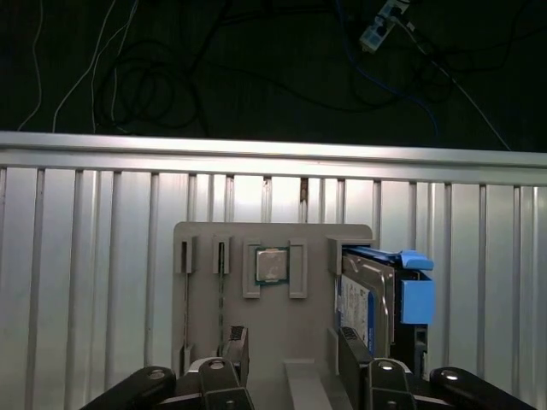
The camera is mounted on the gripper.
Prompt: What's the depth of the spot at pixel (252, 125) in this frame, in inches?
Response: 46.4 in

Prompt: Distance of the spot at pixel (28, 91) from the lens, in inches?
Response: 46.4 in

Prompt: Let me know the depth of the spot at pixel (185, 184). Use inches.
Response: 14.2 in

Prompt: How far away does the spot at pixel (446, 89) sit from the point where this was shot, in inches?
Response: 47.6 in

